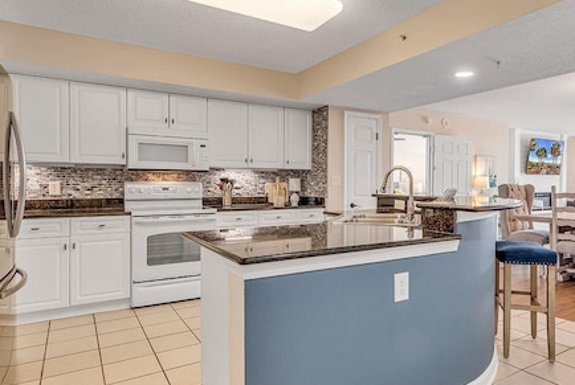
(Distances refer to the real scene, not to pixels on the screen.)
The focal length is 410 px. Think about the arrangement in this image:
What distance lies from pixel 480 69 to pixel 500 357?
2278 mm

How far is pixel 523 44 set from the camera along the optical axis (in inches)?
104

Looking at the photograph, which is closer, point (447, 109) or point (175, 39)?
point (175, 39)

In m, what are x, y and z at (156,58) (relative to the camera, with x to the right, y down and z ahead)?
(-1.18, -1.24, 3.97)

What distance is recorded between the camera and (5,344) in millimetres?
2396

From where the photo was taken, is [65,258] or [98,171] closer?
[65,258]

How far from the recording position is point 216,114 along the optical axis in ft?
15.1

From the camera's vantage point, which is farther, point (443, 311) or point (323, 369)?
point (443, 311)

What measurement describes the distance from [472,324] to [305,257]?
1.21 m

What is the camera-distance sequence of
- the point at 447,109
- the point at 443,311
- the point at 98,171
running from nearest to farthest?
1. the point at 443,311
2. the point at 98,171
3. the point at 447,109

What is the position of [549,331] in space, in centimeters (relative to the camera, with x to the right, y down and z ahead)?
(169, 90, 244)

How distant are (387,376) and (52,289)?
10.0 feet

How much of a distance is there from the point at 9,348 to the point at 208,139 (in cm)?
261

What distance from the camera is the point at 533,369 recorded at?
2.39 meters

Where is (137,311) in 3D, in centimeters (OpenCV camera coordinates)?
(-134, 109, 394)

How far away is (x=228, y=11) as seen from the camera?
9.45ft

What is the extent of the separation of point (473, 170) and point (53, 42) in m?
6.34

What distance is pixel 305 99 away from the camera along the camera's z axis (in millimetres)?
4567

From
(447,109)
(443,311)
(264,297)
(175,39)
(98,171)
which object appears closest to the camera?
(264,297)

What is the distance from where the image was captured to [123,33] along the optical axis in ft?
11.8

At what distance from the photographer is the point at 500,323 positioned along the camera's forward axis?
324cm

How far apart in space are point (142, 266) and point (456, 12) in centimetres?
340

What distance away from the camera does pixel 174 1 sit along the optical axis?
2.93 metres
